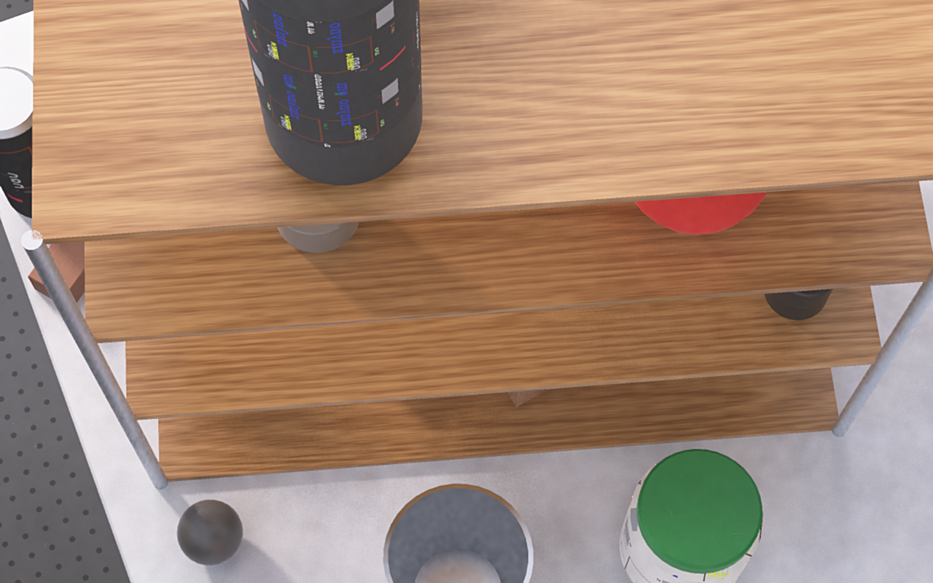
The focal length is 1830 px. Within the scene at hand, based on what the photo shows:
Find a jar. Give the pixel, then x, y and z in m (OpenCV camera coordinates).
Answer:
(692,521), at (0.137, 0.140, 1.109)

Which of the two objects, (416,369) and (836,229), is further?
(416,369)

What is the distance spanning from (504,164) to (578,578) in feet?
1.386

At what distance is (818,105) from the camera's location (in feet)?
2.880

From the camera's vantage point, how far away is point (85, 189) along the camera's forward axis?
0.858 m

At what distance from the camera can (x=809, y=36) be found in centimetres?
89.2

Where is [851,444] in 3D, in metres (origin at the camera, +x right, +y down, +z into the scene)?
(0.261, 0.103, 1.237)

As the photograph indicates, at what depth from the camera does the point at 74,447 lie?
220.3 centimetres

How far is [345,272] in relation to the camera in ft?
3.239

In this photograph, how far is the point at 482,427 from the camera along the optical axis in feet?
4.047

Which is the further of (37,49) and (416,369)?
(416,369)

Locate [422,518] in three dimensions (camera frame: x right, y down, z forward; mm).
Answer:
(-28, 142, 1142)

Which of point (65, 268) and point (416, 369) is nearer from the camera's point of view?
point (416, 369)

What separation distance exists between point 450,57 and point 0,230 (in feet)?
5.045

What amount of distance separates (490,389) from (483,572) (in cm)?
15.7

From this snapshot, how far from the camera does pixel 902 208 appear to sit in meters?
1.004

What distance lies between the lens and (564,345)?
1.114m

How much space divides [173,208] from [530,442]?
1.440 ft
